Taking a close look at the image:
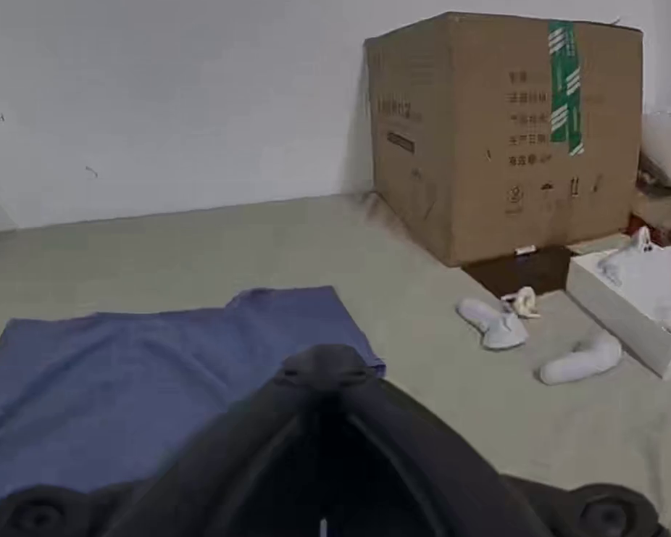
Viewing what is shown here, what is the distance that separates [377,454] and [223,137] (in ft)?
4.14

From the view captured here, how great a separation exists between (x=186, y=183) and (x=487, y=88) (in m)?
0.95

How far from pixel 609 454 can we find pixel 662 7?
2.08 m

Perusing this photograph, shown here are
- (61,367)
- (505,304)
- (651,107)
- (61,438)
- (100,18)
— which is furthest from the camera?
(651,107)

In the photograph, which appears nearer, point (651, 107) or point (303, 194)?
point (303, 194)

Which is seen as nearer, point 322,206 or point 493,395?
point 493,395

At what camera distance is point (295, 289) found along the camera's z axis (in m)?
0.77

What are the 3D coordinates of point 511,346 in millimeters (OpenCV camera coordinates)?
(251, 119, 560)

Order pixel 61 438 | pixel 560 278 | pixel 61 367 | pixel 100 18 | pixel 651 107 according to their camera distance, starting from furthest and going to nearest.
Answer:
pixel 651 107, pixel 100 18, pixel 560 278, pixel 61 367, pixel 61 438

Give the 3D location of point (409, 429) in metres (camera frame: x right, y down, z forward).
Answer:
(0.015, 0.034, 0.081)

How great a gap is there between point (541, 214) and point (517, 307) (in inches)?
11.77

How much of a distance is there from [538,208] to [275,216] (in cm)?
70.9

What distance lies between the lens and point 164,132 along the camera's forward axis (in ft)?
3.81

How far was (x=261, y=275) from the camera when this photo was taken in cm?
83.5

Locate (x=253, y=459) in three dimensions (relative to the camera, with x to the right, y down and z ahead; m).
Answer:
(-0.015, 0.037, 0.074)

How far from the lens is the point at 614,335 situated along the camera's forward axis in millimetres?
555

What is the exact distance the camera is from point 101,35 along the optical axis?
0.99m

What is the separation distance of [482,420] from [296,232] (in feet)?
2.32

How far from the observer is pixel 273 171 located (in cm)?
128.5

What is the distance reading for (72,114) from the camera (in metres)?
1.07

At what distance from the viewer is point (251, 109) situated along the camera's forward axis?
1.19m

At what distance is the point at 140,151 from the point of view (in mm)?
1172

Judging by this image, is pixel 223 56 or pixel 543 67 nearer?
pixel 543 67
